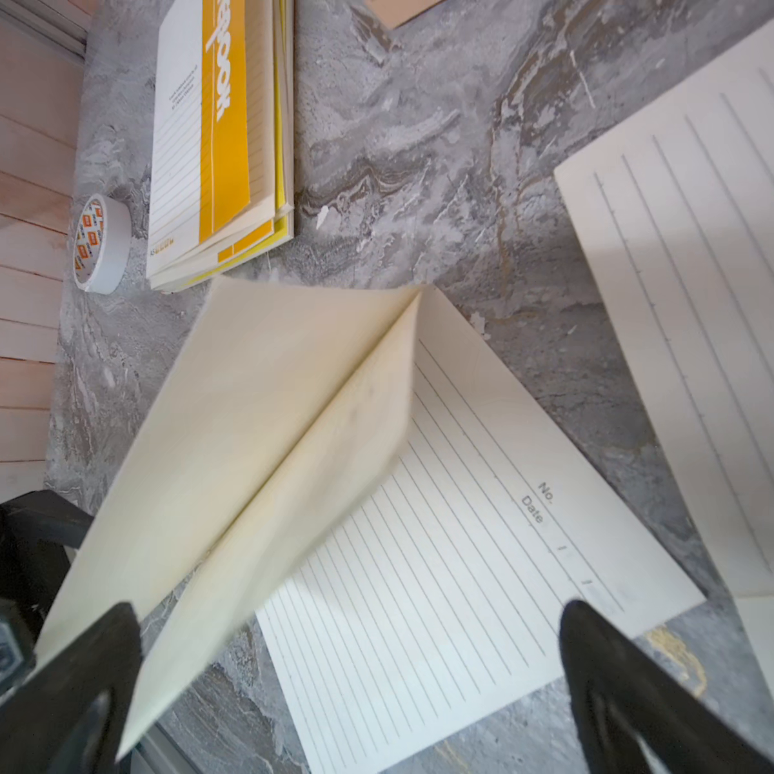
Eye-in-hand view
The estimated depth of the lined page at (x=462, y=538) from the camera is 18.1 cm.
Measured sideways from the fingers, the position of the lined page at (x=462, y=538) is 4.4 cm right.
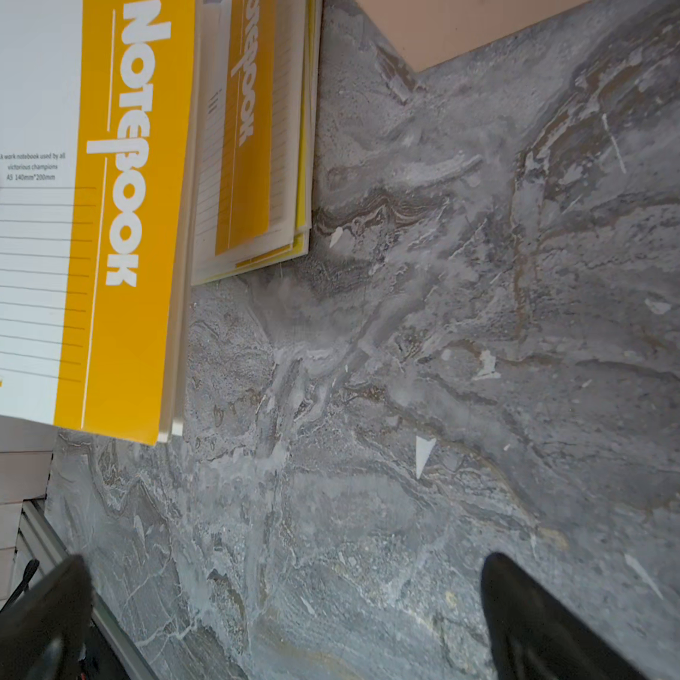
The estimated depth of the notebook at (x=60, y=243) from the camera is 19.6 cm.
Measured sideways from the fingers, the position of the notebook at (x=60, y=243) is 11.3 cm left.
